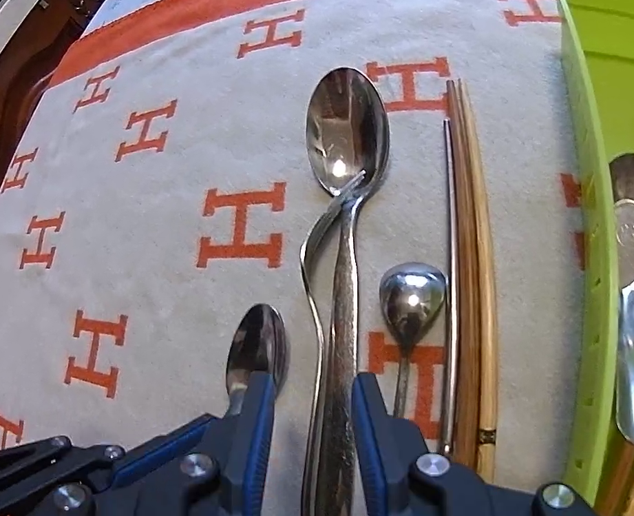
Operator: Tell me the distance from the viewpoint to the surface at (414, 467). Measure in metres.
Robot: 0.08 metres
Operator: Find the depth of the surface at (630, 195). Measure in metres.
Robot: 0.14 metres
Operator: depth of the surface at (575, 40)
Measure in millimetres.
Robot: 131 millimetres
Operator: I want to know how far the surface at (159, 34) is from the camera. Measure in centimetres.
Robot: 32 centimetres
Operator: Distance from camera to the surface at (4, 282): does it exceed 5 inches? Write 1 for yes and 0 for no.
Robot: 1
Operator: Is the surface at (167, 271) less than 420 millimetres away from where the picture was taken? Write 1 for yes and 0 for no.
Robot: 1
